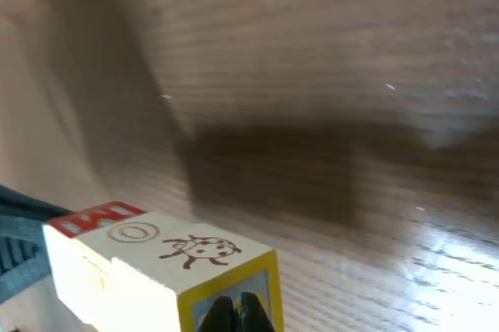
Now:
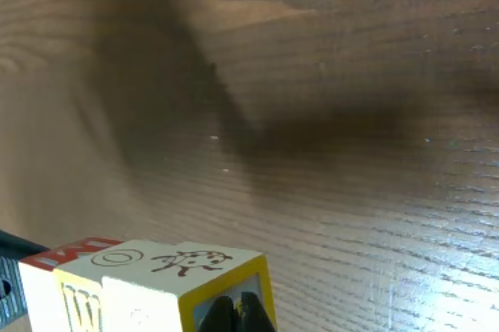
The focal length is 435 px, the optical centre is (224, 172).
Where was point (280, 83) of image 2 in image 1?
[225, 25]
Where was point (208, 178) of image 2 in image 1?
[164, 143]
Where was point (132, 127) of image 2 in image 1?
[92, 89]
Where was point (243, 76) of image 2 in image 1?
[187, 21]
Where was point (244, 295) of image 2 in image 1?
on the gripper
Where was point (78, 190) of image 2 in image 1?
[54, 159]
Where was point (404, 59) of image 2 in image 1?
out of view
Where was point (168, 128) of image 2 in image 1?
[123, 88]
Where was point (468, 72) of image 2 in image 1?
out of view
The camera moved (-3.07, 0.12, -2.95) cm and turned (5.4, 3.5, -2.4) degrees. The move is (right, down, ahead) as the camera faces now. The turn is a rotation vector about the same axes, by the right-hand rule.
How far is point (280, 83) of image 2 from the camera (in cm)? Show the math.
Same point in image 1: (225, 25)
Lens distortion: small
With the camera's turn undone = (225, 25) rotated by (-5.4, -3.5, 2.4) degrees = (204, 69)
Shift in x = 204 − 280 = -76 px
Pixels from centre = 204 − 224 = -20 px
Depth = (focal length × move right − pixels from centre × move ahead) ÷ shift = (435 × (-3.07) − (-20) × (-2.95)) ÷ (-76) = (-1335.45 − 59) ÷ (-76) = -1394.45 ÷ (-76) = 18.3 cm
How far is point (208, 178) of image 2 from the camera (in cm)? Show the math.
Same point in image 1: (164, 143)
Lens distortion: small
With the camera's turn undone = (164, 143) rotated by (-5.4, -3.5, 2.4) degrees = (137, 181)
Shift in x = 137 − 208 = -71 px
Pixels from centre = 137 − 224 = -87 px
Depth = (focal length × move right − pixels from centre × move ahead) ÷ shift = (435 × (-3.07) − (-87) × (-2.95)) ÷ (-71) = (-1335.45 − 256.65) ÷ (-71) = -1592.1 ÷ (-71) = 22.4 cm
